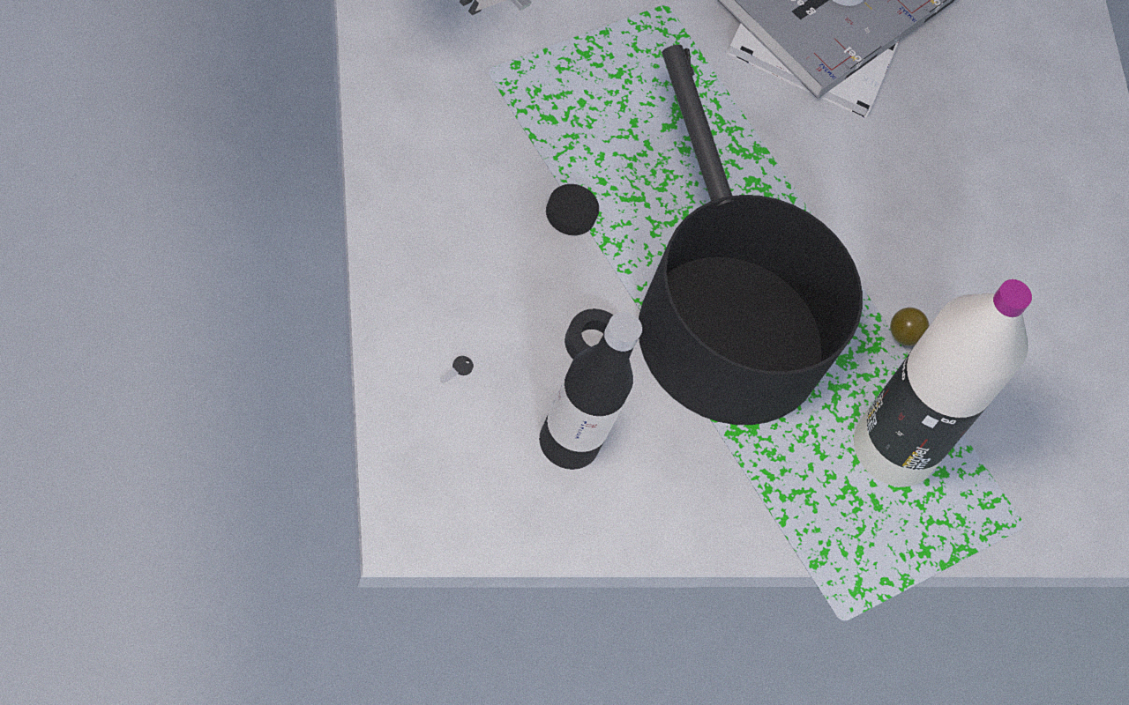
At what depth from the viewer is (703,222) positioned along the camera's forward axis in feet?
7.10

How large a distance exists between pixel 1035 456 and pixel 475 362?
57.8 cm

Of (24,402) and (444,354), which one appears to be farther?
(24,402)

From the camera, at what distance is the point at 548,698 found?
2.94 meters

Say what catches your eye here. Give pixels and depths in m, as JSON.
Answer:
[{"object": "ball", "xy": [908, 326], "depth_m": 2.213}, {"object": "cap", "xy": [572, 209], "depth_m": 2.218}]

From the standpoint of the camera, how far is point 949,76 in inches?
95.65

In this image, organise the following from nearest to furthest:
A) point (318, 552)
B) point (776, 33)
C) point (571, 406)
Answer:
point (571, 406) < point (776, 33) < point (318, 552)

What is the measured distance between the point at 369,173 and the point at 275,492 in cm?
90.1

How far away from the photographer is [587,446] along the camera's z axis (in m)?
2.05

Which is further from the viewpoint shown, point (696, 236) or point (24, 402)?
point (24, 402)

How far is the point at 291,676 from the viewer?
2882 millimetres

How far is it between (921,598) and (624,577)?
118.0 cm

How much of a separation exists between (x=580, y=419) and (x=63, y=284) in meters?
1.30

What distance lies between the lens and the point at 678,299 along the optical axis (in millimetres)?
2208

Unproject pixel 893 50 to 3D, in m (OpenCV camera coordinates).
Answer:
(0.364, -0.333, 2.409)

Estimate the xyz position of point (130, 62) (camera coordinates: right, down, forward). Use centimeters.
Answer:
(-65.3, -43.7, 328.4)

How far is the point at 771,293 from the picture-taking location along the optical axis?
223.5 centimetres

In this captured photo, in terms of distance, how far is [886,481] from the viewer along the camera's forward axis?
215.8 cm
